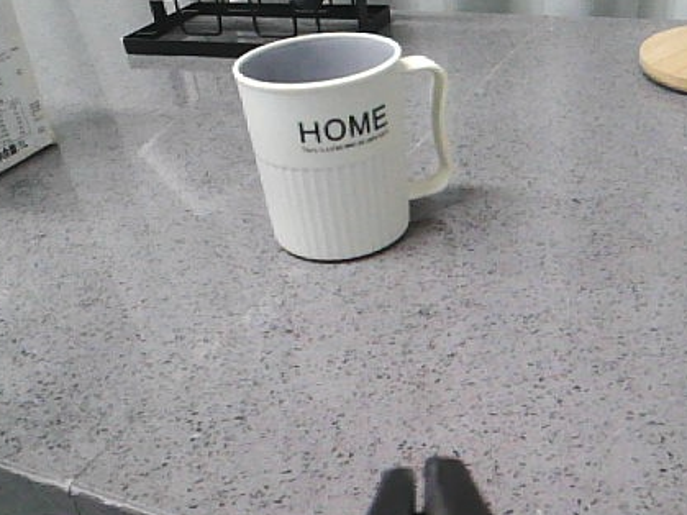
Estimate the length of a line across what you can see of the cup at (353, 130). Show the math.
Actual size ≈ 11.5 cm
Edges: (329, 33), (383, 248)
Apparent size = √((383 − 329)² + (248 − 33)²) = 222 px
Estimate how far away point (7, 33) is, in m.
0.534
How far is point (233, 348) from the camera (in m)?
0.371
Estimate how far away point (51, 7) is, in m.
0.931
